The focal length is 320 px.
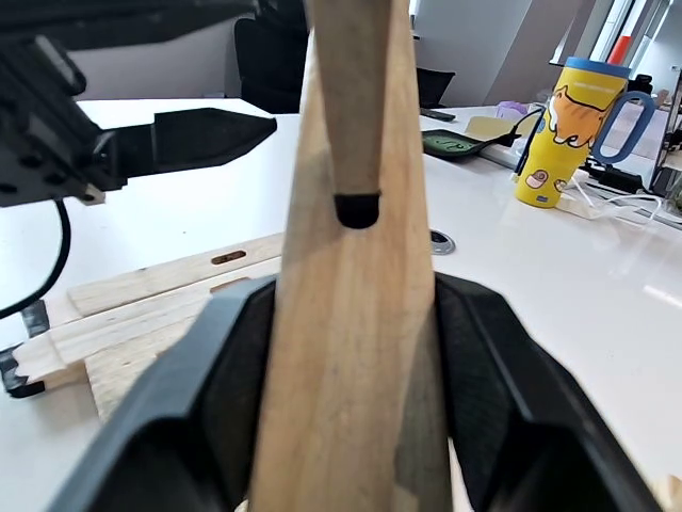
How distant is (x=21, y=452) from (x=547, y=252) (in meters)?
0.489

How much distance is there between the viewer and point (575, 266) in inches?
15.18

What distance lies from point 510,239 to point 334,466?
1.374 ft

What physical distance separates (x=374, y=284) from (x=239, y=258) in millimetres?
217

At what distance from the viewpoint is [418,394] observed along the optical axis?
2.87 inches

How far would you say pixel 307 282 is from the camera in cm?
7.9

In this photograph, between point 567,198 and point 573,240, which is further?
point 567,198

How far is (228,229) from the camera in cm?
34.5

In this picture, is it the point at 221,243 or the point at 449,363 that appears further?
the point at 221,243

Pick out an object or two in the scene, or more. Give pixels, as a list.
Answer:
- cable grommet (442, 243)

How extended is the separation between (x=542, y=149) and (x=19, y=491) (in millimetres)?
639

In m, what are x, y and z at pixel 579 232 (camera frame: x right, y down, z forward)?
(0.334, -0.055, 0.469)

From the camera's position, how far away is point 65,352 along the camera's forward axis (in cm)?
18.2

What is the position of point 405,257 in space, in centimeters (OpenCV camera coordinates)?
(1.5, -0.3, 8.2)

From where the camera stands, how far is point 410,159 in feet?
0.314

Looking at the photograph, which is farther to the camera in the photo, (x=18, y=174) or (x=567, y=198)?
(x=567, y=198)

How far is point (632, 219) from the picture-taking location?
21.36 inches

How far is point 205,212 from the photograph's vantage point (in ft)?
1.207
